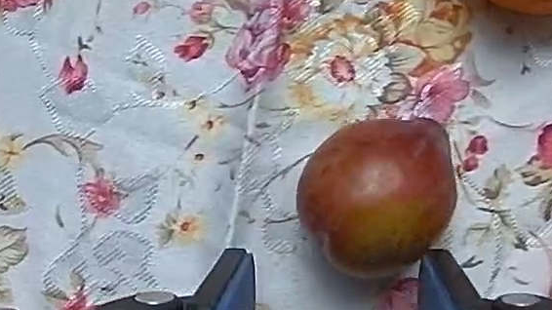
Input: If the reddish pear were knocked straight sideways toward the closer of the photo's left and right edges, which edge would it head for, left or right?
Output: right
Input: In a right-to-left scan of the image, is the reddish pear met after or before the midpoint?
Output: before
